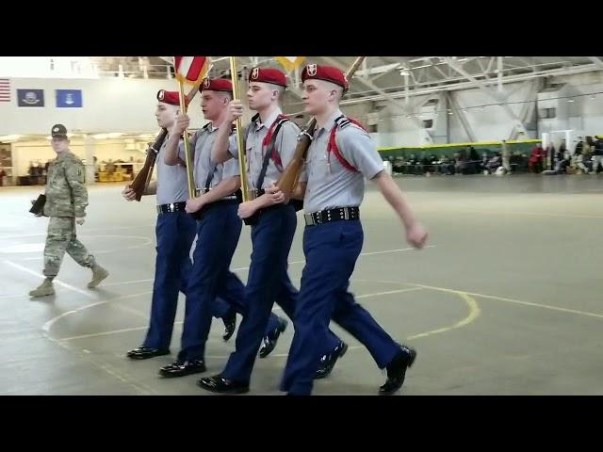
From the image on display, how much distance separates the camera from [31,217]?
21266 mm

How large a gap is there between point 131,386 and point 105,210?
62.5ft

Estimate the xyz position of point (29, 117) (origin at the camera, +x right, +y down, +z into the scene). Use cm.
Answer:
(-1645, -659, 4475)

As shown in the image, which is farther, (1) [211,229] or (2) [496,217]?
(2) [496,217]

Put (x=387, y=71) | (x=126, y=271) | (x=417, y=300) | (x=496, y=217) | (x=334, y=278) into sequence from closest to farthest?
(x=334, y=278) < (x=417, y=300) < (x=126, y=271) < (x=496, y=217) < (x=387, y=71)

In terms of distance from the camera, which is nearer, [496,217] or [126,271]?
[126,271]

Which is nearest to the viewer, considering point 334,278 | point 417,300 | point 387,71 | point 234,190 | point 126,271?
point 334,278

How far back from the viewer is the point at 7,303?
8.45m

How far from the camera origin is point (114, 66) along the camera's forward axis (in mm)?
49250

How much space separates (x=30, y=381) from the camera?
17.3ft

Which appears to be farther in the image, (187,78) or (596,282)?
(596,282)

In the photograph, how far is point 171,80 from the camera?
49125mm

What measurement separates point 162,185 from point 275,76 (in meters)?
1.47

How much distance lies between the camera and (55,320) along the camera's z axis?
7.43 m

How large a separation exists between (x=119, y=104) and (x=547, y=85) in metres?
26.2

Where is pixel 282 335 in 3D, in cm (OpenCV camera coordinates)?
(-17, 99, 664)

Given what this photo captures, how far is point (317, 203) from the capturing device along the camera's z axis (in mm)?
4508

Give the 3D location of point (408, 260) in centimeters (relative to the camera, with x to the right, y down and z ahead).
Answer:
(154, 50, 1067)

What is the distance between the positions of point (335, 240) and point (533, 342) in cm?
245

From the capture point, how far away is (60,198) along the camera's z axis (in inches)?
344

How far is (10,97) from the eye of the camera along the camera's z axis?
145 ft

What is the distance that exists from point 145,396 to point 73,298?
164 inches

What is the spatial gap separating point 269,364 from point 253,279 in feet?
3.53
